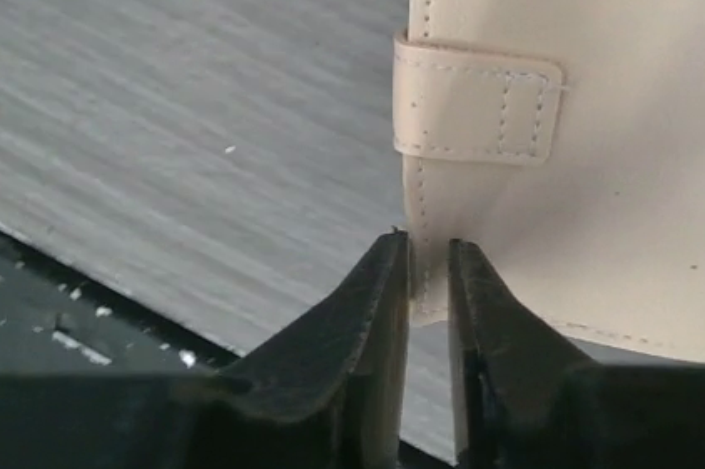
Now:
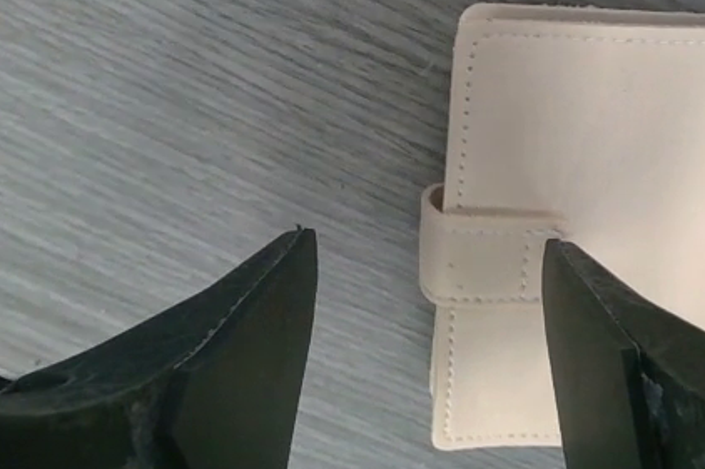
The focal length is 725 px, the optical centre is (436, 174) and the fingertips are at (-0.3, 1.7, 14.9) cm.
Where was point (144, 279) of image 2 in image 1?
[133, 146]
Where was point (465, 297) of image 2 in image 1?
[431, 145]
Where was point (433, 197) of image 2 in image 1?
[400, 34]
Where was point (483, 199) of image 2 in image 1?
[456, 29]
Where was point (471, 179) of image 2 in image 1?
[441, 1]
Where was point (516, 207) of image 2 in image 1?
[497, 45]
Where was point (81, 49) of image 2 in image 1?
out of view
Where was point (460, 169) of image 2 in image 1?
out of view
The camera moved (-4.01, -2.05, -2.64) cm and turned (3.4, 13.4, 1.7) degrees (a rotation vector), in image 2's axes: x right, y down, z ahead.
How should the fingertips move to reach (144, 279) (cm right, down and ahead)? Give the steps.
Match in image 1: (133, 146)
Lens distortion: small
Corrected for the turn = (133, 146) rotated by (-3.4, -13.4, -1.7) degrees = (-92, 201)
Disparity in x = -92 - 144 = -236 px
Pixels from centre = -92 - 436 = -528 px
Depth = (focal length * move right - pixels from centre * move ahead) / disparity = (725 * (-4.01) - (-528) * (-2.64)) / (-236) = (-2907.25 - 1393.92) / (-236) = -4301.17 / (-236) = 18.2 cm
Right of the camera = (x - centre x) * depth / focal length = (144 - 436) * 18.2 / 725 = -7.3 cm
Down from the camera = (y - centre y) * depth / focal length = (279 - 174) * 18.2 / 725 = 2.6 cm
From the fingertips = (right, down, depth) - fingertips = (-7.3, 2.6, 18.2) - (-0.3, 1.7, 14.9) = (-7.0, 0.9, 3.3) cm
If I closed now, would that point be between the fingertips? no
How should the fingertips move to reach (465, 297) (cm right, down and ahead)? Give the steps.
Match in image 1: (431, 145)
Lens distortion: small
Corrected for the turn = (431, 145) rotated by (-3.4, -13.4, -1.7) degrees = (258, 191)
Disparity in x = 258 - 465 = -207 px
Pixels from centre = 258 - 436 = -178 px
Depth = (focal length * move right - pixels from centre * move ahead) / disparity = (725 * (-4.01) - (-178) * (-2.64)) / (-207) = (-2907.25 - 469.92) / (-207) = -3377.17 / (-207) = 16.3 cm
Right of the camera = (x - centre x) * depth / focal length = (465 - 436) * 16.3 / 725 = 0.7 cm
Down from the camera = (y - centre y) * depth / focal length = (297 - 174) * 16.3 / 725 = 2.8 cm
From the fingertips = (right, down, depth) - fingertips = (0.7, 2.8, 16.3) - (-0.3, 1.7, 14.9) = (1.0, 1.1, 1.4) cm
If I closed now, would that point be between the fingertips? maybe
